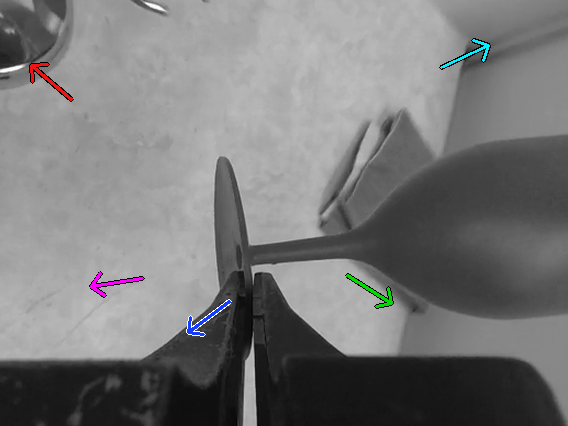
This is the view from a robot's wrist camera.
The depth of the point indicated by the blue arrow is 9.2 cm.
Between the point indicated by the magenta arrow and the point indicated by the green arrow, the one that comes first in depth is the point indicated by the magenta arrow.
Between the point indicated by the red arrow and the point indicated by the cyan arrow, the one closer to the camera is the point indicated by the red arrow.
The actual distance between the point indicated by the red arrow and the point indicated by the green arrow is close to 52.4 cm.
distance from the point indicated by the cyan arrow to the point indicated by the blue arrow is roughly 85.2 cm
